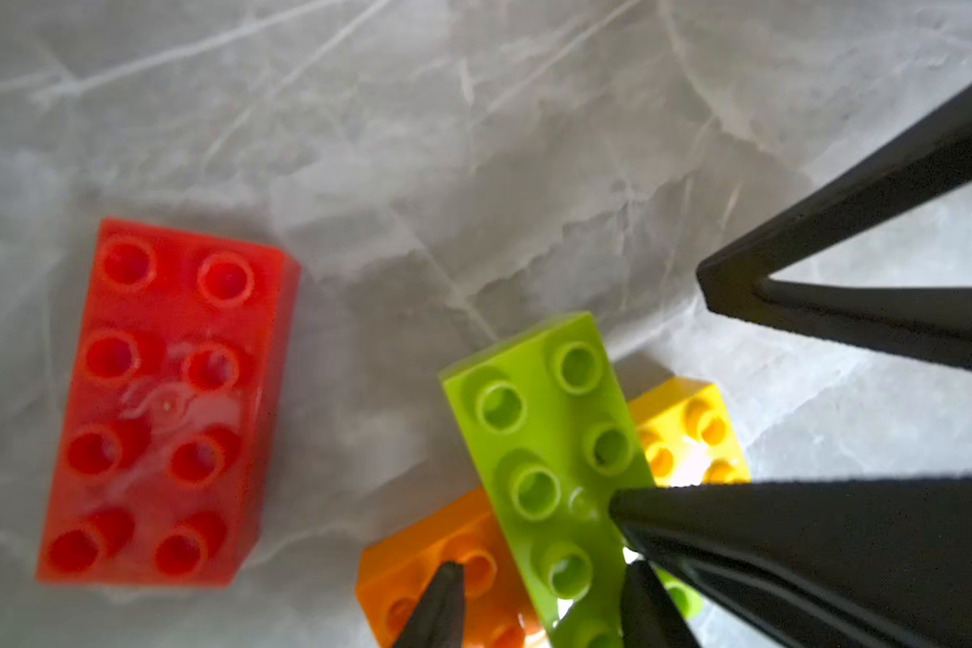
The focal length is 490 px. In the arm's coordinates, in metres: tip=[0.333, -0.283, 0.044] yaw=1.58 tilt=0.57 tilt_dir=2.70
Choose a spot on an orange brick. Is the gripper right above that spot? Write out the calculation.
Orange brick: pixel (390, 581)
Spot straight below the gripper: (540, 593)
Gap right in the image ≈ -0.028 m
Gap up in the image ≈ -0.001 m
Image right, in the arm's axes = (cos(yaw), sin(yaw)) = (cos(1.58), sin(1.58)) = (-0.009, 1.000)
Image up, in the arm's axes = (-sin(yaw), cos(yaw)) = (-1.000, -0.009)
Move = gap right × image right + gap up × image up = -0.028 × (-0.009, 1.000) + (-0.001) × (-1.000, -0.009) = (0.001, -0.028) m
Goal = tip + move = (0.333, -0.283) + (0.001, -0.028) = (0.334, -0.311) m
Distance to move = √(0.001² + (-0.028)²) = 0.028 m
Lined up (within 0.02 m)? 0.028 ≥ 0.02, so no
